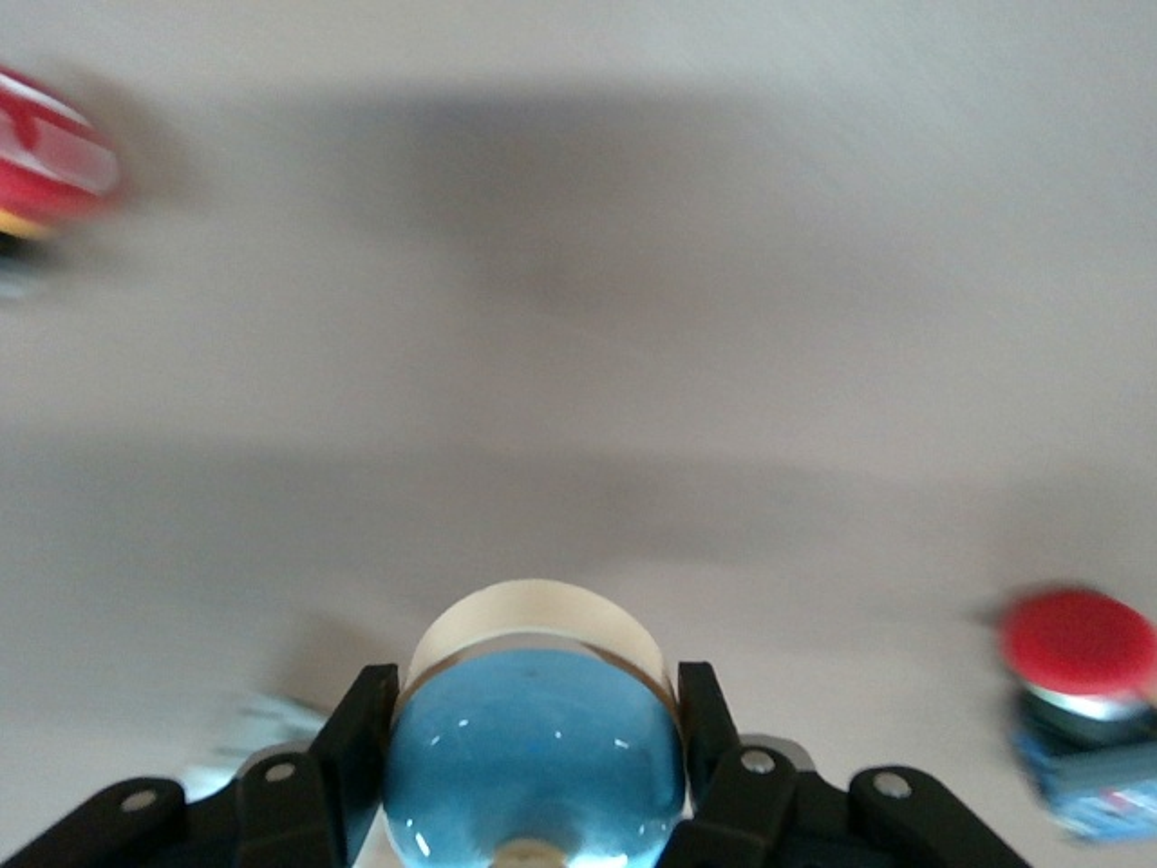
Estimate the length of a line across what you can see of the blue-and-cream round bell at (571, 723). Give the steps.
Physical size ≈ 5.3 cm
Edge pixels: (393, 723), (680, 723)
Apparent size = 680 - 393 = 287 px
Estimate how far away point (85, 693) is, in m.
0.28
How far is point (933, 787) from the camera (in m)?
0.10
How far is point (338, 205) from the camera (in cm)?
18.6
